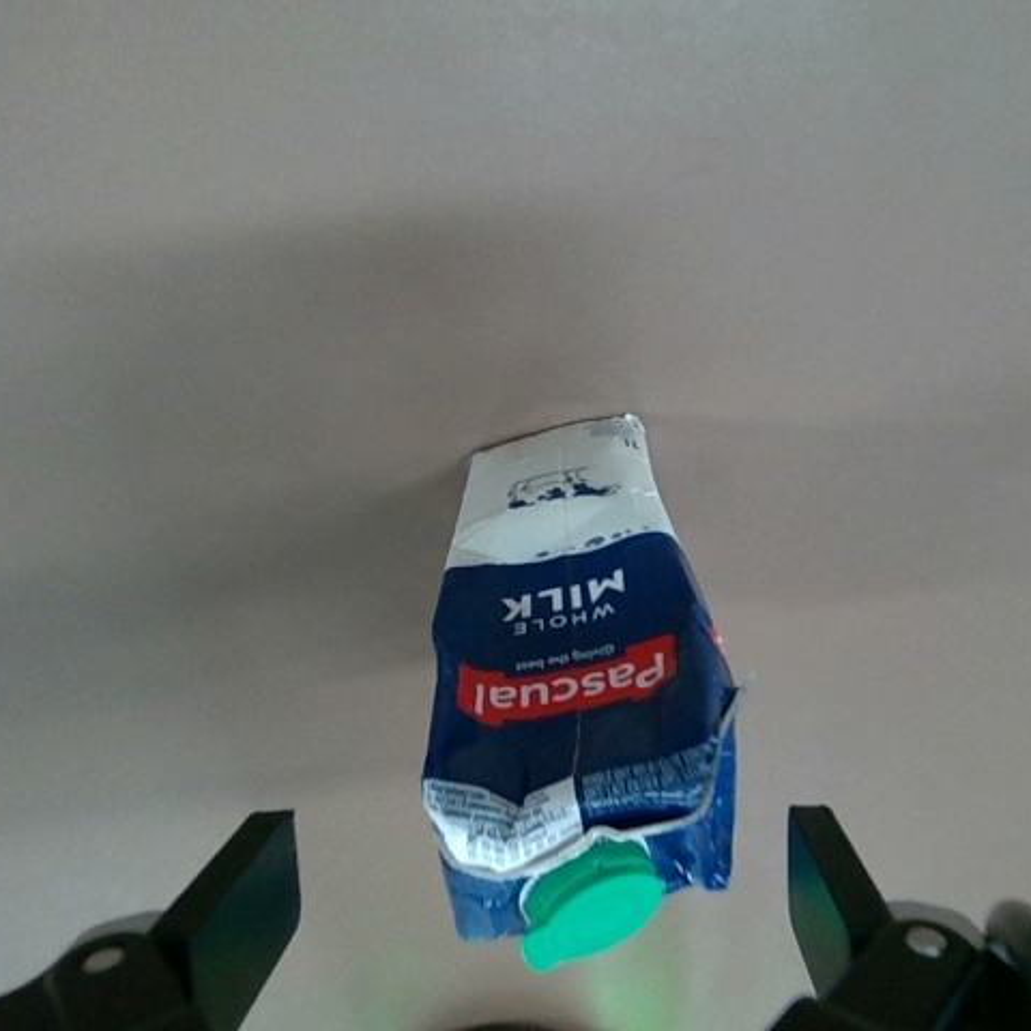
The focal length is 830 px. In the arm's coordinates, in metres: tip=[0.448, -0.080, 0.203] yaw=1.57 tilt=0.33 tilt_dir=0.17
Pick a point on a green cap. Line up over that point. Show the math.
Green cap: at (591, 901)
Going straight down, the gripper lands at: (541, 750)
Error right in the picture ≈ 0.009 m
Error up in the picture ≈ -0.029 m
Picture right, in the arm's axes = (cos(yaw), sin(yaw)) = (cos(1.57), sin(1.57)) = (0.001, 1.000)
Picture up, in the arm's axes = (-sin(yaw), cos(yaw)) = (-1.000, 0.001)
Move = error right × picture right + error up × picture up = 0.009 × (0.001, 1.000) + (-0.029) × (-1.000, 0.001) = (0.029, 0.009) m
New position = tip + move = (0.448, -0.080) + (0.029, 0.009) = (0.477, -0.071) m
Distance to move = √(0.029² + 0.009²) = 0.030 m
Lined up before moving (within 0.02 m)? 0.030 ≥ 0.02, so no
